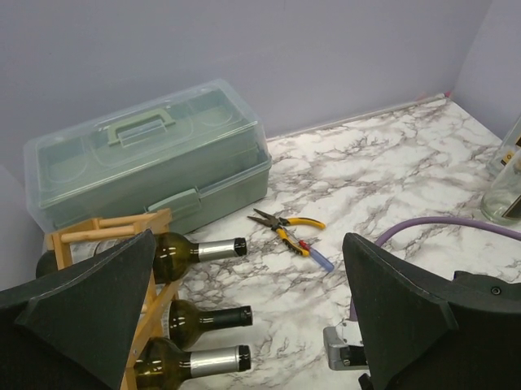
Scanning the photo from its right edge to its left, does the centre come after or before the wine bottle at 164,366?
Before
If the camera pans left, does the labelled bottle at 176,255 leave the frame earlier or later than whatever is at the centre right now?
Later
